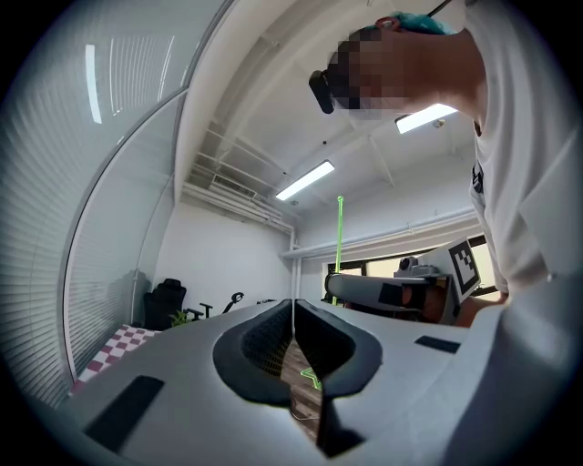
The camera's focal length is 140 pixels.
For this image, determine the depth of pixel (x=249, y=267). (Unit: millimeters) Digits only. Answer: 3288
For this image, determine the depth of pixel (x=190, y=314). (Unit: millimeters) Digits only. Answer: 2107
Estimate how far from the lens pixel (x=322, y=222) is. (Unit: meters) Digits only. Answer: 3.725
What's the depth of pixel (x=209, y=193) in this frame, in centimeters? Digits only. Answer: 249.1
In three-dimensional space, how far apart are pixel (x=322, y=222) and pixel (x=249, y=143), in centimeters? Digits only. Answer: 260.3
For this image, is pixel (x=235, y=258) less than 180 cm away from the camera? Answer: nope
